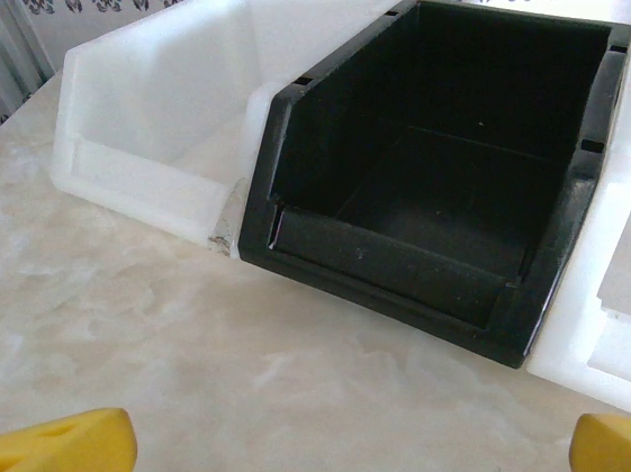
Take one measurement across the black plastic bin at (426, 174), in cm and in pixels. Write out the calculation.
Physical span ~ 11.9 cm
Opposite edges: (286, 87), (588, 203)
Span in pixels = sqrt((588 - 286)**2 + (203 - 87)**2) = 324 px
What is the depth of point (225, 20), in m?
0.28
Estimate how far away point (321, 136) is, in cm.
19.5
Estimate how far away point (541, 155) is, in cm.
27.0
